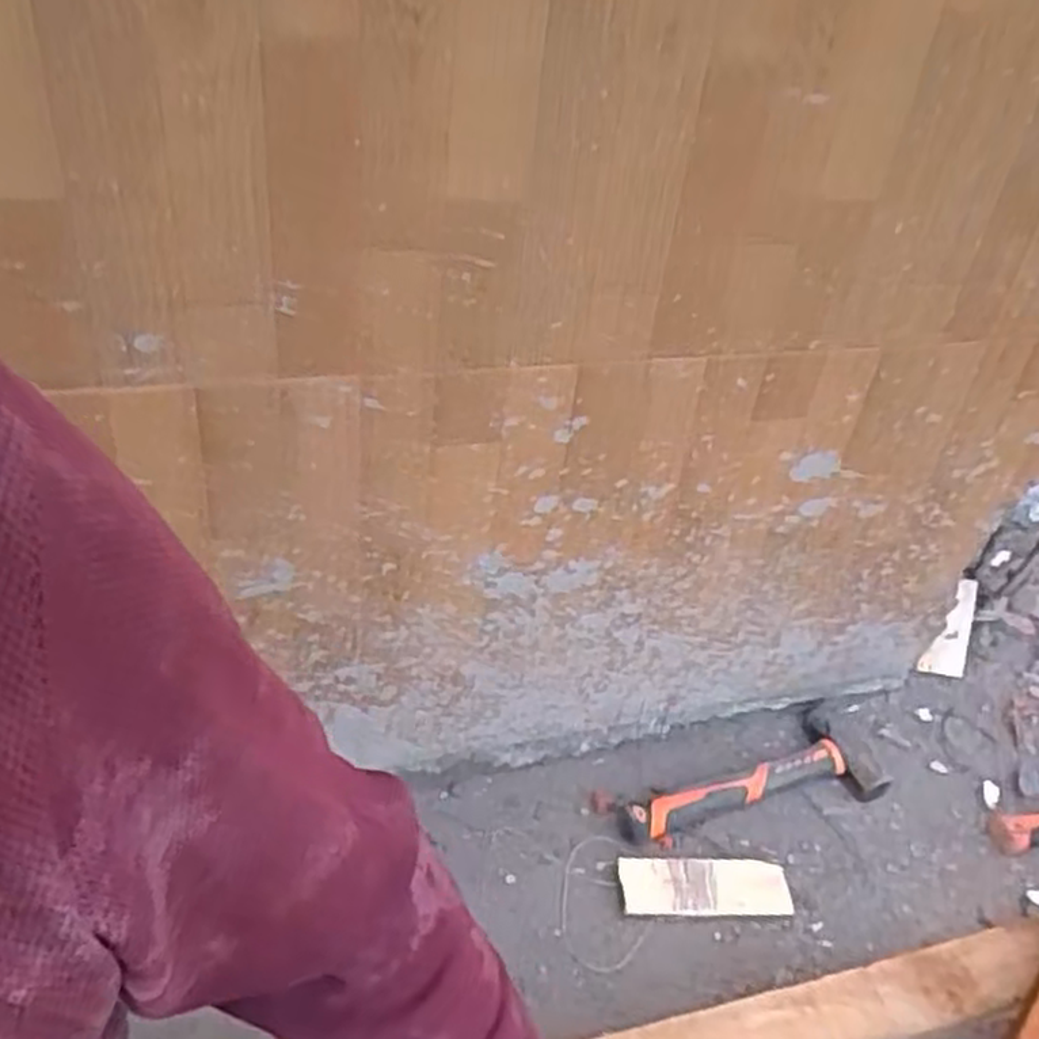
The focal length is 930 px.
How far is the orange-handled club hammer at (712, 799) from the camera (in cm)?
93.5
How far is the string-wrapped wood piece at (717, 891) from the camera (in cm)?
84.5
